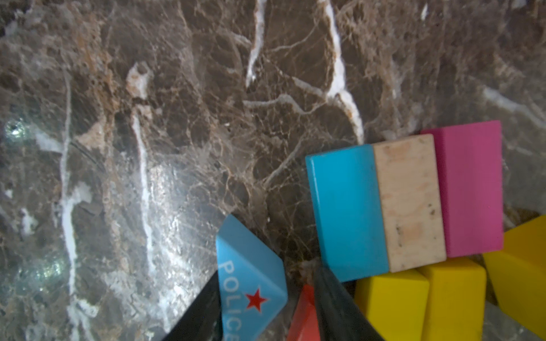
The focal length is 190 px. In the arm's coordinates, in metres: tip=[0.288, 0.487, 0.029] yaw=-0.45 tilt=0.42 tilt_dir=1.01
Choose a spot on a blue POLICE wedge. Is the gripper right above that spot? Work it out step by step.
Blue POLICE wedge: at (248, 262)
Going straight down, the gripper lands at: (273, 278)
Gap right in the image ≈ -0.011 m
Gap up in the image ≈ 0.017 m
Image right, in the arm's axes = (cos(yaw), sin(yaw)) = (cos(-0.45), sin(-0.45)) = (0.900, -0.435)
Image up, in the arm's axes = (-sin(yaw), cos(yaw)) = (0.435, 0.900)
Move = gap right × image right + gap up × image up = -0.011 × (0.900, -0.435) + 0.017 × (0.435, 0.900) = (-0.003, 0.020) m
Goal = tip + move = (0.288, 0.487) + (-0.003, 0.020) = (0.285, 0.507) m
Length of the move = √((-0.003)² + 0.020²) = 0.02022 m
Lined up (within 0.02 m)? 0.02022 ≥ 0.02, so no
